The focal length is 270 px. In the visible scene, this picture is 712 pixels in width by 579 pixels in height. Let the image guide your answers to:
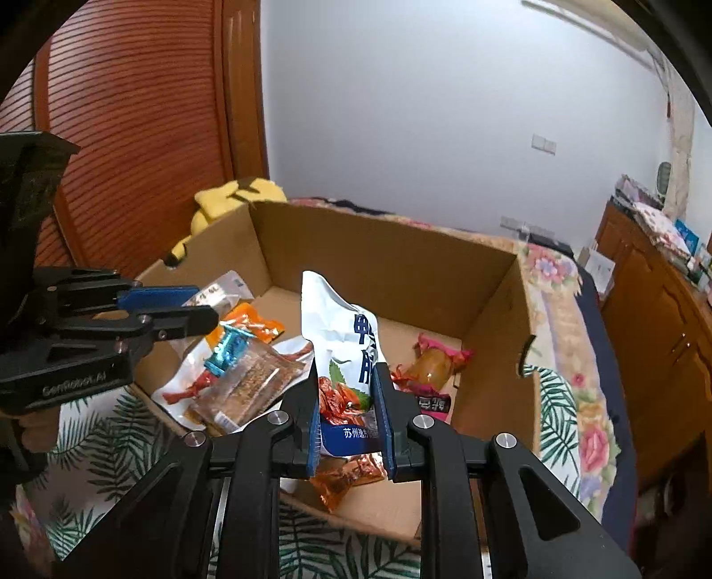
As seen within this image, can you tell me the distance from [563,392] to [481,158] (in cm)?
167.1

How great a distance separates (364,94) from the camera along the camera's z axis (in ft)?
4.702

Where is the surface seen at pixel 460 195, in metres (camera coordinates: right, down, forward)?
(0.757, -0.678, 1.664)

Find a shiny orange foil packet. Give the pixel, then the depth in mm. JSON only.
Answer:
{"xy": [347, 479], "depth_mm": 177}

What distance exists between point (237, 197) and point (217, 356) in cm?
85.5

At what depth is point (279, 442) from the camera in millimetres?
70

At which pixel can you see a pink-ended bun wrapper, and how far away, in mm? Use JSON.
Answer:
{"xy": [434, 365], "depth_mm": 241}

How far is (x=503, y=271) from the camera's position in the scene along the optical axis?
233 mm

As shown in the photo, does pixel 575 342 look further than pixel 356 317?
Yes

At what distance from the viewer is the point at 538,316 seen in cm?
70.3

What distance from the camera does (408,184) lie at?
175.3 centimetres

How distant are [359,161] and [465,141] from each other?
0.744 meters

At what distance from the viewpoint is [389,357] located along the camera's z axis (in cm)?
28.6

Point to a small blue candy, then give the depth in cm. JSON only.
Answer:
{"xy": [227, 350], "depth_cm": 25.2}

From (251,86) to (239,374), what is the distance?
6.721 feet

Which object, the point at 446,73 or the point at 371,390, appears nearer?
the point at 371,390

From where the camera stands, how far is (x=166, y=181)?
0.718m

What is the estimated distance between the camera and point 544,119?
3.577ft

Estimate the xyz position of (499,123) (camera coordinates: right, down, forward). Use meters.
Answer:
(0.921, -1.054, 1.248)

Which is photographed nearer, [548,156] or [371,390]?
[371,390]
